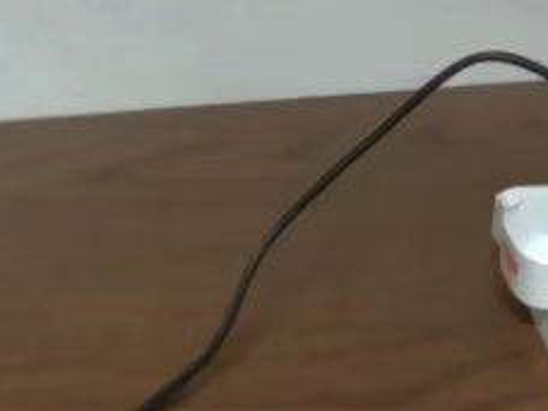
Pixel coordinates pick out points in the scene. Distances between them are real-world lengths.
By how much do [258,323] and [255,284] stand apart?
0.031 meters

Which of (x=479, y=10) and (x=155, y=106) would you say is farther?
(x=155, y=106)

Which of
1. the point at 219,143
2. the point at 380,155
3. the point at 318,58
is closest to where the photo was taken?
the point at 380,155

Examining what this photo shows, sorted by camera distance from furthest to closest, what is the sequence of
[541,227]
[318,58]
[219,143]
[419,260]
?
[318,58] > [219,143] > [419,260] > [541,227]

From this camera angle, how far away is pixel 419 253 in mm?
427

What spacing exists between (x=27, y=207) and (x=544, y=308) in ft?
1.080

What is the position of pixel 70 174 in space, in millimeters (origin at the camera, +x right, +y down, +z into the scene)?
(-140, -21, 543)

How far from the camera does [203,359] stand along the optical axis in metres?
0.360

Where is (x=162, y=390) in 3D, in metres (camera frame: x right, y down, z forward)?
(-0.049, 0.082, 0.344)

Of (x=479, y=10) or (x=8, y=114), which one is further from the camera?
(x=8, y=114)

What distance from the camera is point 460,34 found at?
0.597m

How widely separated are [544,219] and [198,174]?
25.6 cm

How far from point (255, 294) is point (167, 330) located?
5.0cm

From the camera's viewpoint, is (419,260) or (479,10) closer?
(419,260)

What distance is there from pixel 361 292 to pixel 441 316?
0.144 ft

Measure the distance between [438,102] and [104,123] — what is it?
0.259 metres

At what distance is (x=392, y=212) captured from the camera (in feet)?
1.522

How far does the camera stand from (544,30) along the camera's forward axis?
0.595 metres

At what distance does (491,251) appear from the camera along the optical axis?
1.381ft

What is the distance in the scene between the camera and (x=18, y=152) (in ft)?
1.908

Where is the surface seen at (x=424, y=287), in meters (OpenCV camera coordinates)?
(0.078, 0.042, 0.400)

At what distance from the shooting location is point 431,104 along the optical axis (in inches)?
23.34

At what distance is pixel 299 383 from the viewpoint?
1.137ft
